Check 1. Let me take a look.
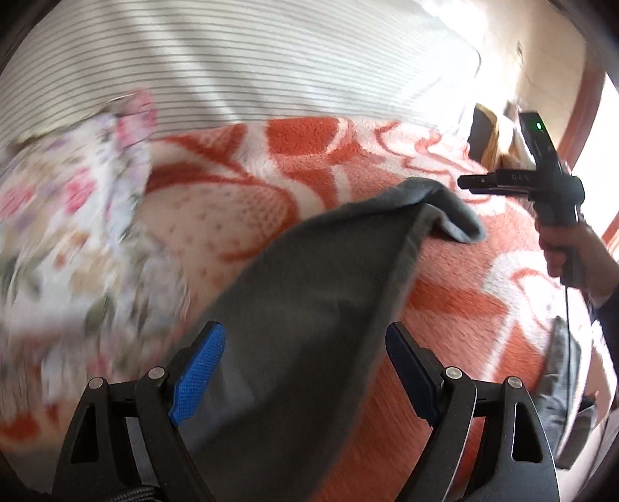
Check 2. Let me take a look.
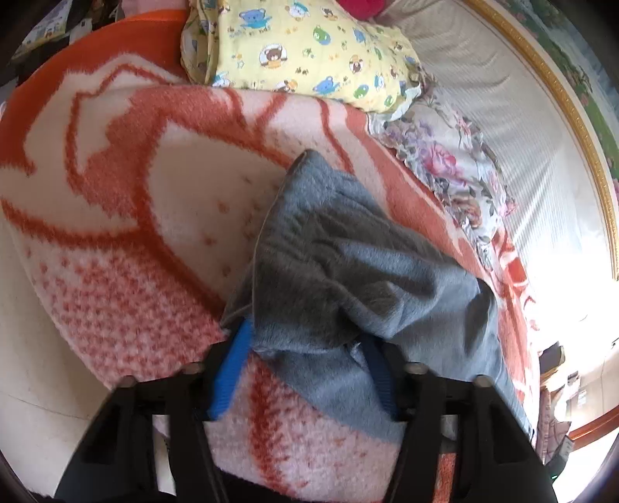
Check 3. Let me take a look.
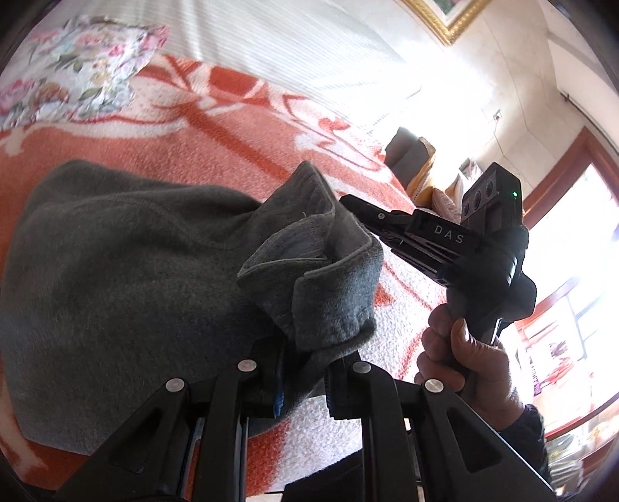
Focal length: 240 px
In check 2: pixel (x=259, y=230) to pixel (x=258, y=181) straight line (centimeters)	5.0
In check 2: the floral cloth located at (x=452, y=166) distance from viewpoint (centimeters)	40.3
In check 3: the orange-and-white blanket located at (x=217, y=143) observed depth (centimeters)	32.5
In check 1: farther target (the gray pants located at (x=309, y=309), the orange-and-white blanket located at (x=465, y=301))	orange-and-white blanket
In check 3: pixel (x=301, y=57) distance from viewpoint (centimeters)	44.4
